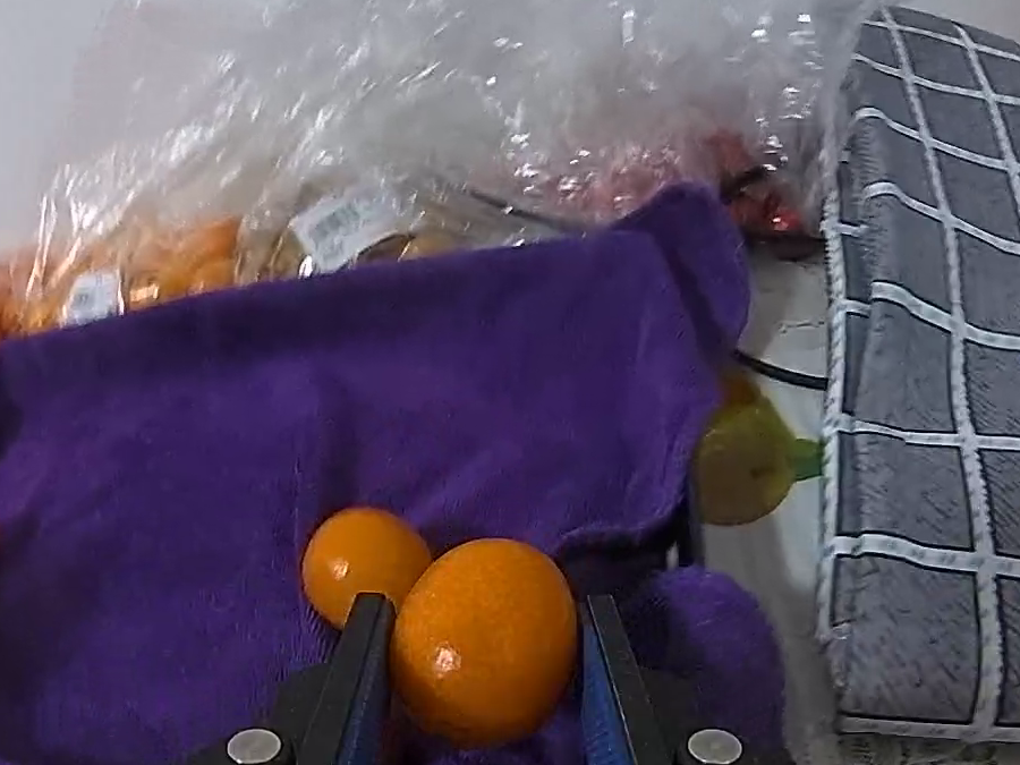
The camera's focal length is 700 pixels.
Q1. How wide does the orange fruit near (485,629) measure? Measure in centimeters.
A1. 2.9 cm

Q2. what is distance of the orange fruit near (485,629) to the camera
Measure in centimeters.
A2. 10.1 cm

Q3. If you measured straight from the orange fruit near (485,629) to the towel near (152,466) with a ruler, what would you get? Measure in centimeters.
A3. 19.7 cm

